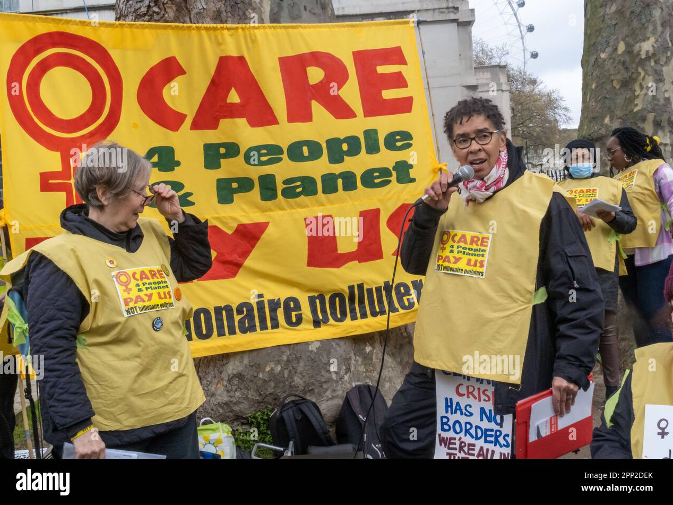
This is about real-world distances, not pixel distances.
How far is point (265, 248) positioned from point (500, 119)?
210cm

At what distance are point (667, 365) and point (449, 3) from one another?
75.2 ft

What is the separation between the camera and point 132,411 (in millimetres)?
2519

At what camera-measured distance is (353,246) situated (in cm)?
470

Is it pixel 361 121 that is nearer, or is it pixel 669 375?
pixel 669 375

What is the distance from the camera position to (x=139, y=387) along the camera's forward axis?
8.28ft

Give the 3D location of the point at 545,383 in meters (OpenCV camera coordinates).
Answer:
(0.88, 0.55, 2.81)

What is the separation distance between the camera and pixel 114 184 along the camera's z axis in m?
2.58

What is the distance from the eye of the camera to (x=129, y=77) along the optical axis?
436 centimetres

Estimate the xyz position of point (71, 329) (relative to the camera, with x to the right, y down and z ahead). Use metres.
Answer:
(-0.94, 0.27, 2.38)

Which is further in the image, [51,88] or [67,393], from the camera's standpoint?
[51,88]

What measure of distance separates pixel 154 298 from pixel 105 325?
0.22 metres

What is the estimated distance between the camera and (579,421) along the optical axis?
2.78 m

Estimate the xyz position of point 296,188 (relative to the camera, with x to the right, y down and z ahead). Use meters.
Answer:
(-0.28, -0.45, 4.65)

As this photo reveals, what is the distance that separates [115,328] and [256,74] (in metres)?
2.60

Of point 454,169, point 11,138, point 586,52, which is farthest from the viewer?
point 454,169

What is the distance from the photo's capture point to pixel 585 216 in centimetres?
493

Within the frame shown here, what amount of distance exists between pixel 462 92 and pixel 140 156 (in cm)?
2189

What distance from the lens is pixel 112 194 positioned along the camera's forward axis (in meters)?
2.59

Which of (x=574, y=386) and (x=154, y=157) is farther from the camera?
(x=154, y=157)

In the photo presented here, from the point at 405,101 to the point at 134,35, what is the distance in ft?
6.24

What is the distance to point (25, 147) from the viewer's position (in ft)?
13.6

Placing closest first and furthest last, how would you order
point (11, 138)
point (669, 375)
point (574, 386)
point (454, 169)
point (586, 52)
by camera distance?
point (669, 375)
point (574, 386)
point (11, 138)
point (586, 52)
point (454, 169)
